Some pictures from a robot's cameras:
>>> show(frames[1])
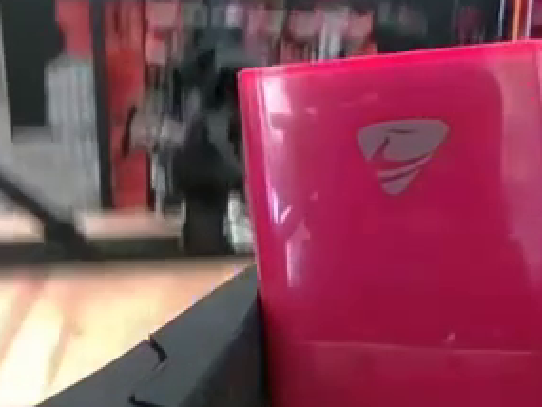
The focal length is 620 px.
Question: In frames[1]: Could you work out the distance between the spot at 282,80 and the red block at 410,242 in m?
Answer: roughly 0.028 m

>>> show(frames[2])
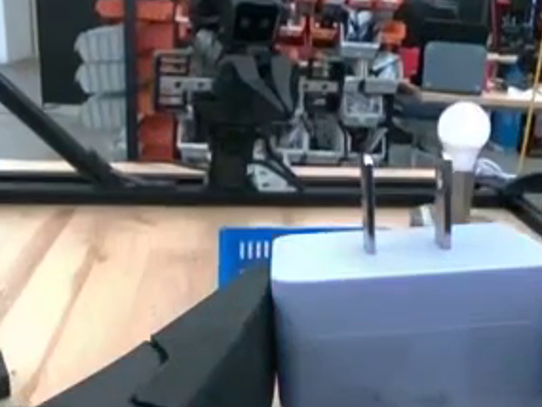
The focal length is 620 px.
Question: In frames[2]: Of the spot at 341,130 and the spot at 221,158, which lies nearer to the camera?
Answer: the spot at 221,158

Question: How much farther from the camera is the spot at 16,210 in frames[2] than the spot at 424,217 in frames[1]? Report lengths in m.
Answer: 0.635 m

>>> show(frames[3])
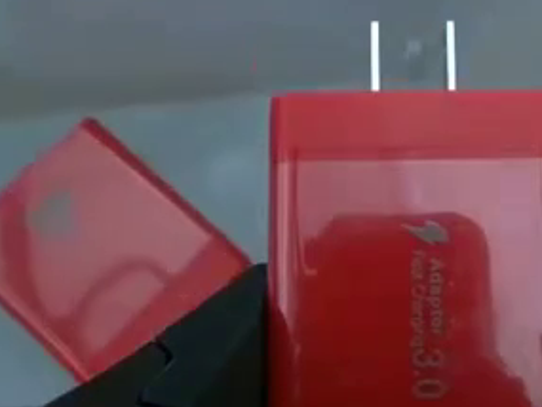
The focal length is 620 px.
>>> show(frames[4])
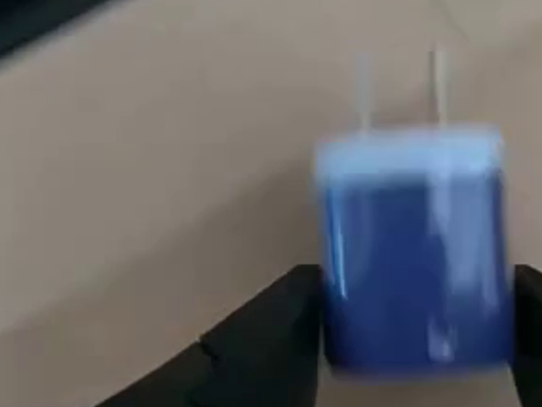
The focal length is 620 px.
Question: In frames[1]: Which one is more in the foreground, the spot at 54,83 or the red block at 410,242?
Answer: the red block at 410,242

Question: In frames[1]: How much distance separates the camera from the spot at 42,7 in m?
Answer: roughly 3.394 m

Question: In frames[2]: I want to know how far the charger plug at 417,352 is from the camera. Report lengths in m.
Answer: roughly 0.092 m

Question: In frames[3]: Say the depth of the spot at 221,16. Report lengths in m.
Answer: roughly 0.149 m

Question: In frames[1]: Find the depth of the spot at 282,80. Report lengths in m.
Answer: roughly 0.084 m

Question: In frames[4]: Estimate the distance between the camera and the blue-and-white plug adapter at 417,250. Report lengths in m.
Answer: roughly 0.088 m

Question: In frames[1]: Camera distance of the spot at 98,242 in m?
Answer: roughly 0.755 m

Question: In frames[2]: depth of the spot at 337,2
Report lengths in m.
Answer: roughly 2.192 m

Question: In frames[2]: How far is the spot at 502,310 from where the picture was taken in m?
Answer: roughly 0.091 m

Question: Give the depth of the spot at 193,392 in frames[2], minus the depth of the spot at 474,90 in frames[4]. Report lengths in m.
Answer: -0.047 m

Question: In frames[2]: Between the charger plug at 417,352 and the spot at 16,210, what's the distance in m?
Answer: roughly 0.693 m

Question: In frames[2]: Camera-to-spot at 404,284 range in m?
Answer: roughly 0.090 m

